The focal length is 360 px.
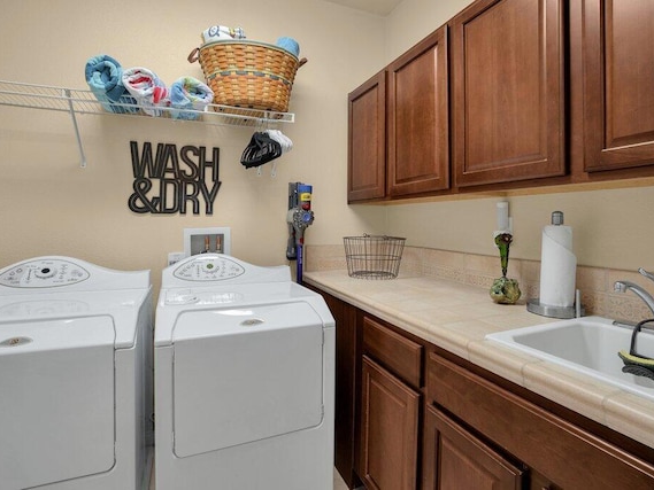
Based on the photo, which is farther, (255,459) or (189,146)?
(189,146)

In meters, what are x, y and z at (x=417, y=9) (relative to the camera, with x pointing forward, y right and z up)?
(2.18, 0.54, 1.41)

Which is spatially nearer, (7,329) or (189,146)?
(7,329)

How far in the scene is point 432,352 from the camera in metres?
1.17

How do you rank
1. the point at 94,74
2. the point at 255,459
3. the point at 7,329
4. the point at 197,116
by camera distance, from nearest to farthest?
the point at 7,329
the point at 255,459
the point at 94,74
the point at 197,116

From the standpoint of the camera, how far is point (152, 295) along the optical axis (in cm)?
188

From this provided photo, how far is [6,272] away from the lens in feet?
4.96

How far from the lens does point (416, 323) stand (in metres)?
1.22

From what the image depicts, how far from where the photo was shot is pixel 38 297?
4.81 ft

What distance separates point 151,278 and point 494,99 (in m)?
1.83

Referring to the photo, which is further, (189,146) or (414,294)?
(189,146)

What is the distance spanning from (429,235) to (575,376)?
1.45m

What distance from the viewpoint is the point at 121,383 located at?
44.5 inches

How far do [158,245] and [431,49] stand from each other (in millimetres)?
1652

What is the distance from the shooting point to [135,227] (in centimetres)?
191

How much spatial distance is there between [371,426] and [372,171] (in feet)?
4.31

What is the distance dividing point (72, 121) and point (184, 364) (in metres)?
1.35

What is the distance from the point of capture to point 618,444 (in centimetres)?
67

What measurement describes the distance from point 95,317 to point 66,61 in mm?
1385

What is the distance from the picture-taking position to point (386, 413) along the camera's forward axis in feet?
4.64

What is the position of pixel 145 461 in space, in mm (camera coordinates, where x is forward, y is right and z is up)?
(1475, -740, -886)

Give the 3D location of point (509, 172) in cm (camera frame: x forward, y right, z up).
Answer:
(125, 63, 25)

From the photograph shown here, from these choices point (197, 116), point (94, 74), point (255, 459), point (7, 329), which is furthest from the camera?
point (197, 116)
